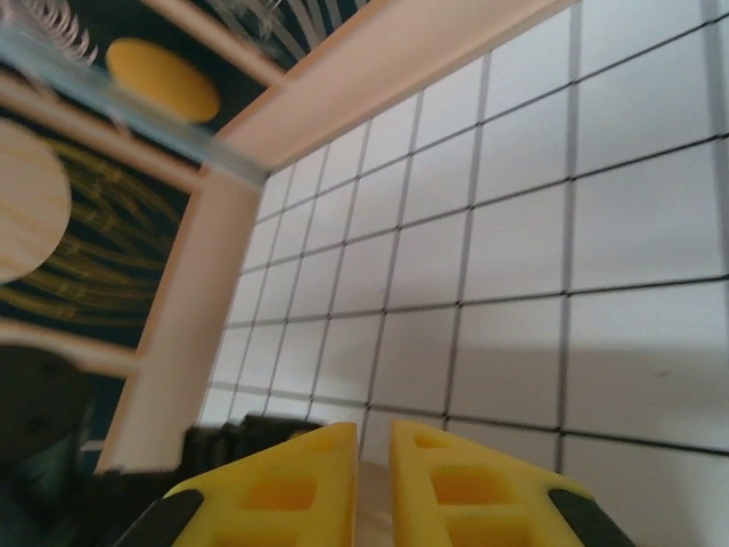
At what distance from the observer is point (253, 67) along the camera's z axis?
2.158 ft

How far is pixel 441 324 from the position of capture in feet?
1.381

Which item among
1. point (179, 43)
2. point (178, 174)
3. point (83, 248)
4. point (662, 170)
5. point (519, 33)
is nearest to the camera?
point (662, 170)

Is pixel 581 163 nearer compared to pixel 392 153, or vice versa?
pixel 581 163

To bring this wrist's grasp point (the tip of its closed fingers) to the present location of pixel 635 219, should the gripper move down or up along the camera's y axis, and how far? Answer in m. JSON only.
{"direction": "up", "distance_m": 0.076}

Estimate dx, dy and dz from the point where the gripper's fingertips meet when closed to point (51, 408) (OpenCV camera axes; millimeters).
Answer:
(-115, 13, 68)

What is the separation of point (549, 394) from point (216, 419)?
533 mm

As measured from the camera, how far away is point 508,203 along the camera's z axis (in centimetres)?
40.9

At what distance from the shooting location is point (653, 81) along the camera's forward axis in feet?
1.127

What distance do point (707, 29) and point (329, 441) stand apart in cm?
41.3

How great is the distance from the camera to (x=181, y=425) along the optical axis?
763mm

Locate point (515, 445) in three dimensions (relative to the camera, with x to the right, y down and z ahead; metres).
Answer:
(0.111, 0.122, 0.327)

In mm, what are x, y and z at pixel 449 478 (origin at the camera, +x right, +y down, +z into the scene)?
(13, 31, 70)

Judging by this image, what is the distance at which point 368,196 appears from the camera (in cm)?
58.6

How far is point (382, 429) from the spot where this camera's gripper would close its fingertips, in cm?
35.6

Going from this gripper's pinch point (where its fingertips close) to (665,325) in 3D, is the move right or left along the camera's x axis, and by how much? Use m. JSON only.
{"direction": "right", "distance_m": 0.188}

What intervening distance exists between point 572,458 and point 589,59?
334 millimetres

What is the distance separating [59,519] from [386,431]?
28.9cm

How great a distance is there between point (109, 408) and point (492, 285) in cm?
63.6

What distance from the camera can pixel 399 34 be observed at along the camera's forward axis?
1.809 feet

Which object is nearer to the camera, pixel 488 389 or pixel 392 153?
pixel 488 389

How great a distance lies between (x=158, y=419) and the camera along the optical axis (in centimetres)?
74.2

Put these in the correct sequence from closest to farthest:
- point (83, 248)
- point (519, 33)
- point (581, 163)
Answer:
point (581, 163) < point (519, 33) < point (83, 248)

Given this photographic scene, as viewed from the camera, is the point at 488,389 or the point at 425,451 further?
the point at 488,389

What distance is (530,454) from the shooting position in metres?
0.317

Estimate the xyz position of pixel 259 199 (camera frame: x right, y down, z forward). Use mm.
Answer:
(-204, -152, 875)

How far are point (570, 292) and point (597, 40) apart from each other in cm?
23.6
